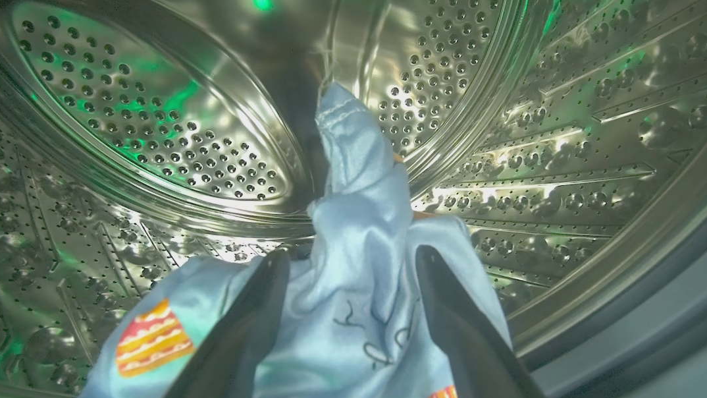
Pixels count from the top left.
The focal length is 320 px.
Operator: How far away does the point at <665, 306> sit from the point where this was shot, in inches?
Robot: From the viewpoint of this photo, the point at <665, 306> is 4.2 in away.
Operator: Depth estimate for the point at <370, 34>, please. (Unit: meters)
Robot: The point at <370, 34> has a depth from the camera of 0.308 m.
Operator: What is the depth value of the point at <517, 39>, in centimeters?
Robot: From the lens, the point at <517, 39> is about 31.4 cm away.
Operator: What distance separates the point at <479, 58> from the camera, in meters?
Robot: The point at <479, 58> sits 0.335 m from the camera.
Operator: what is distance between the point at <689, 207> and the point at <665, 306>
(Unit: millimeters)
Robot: The Euclidean distance from the point at <689, 207> to the point at <665, 306> measures 36 mm.
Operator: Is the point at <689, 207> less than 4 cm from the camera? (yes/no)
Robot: No.
